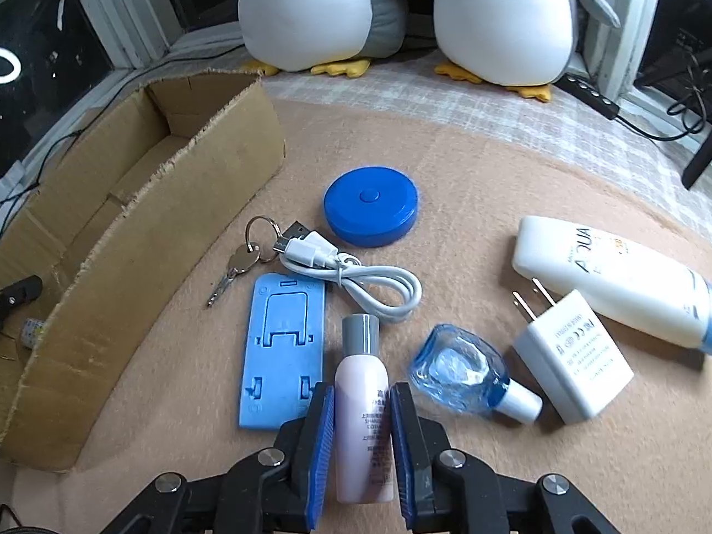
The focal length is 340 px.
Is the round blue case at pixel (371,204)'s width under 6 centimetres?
yes

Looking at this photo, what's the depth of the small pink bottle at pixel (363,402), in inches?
4.5 inches.

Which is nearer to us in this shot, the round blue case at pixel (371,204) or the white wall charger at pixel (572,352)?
The nearer one is the white wall charger.

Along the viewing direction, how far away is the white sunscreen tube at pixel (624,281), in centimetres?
Approximately 12.1 centimetres.

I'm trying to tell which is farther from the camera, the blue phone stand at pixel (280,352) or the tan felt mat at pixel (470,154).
I think the tan felt mat.

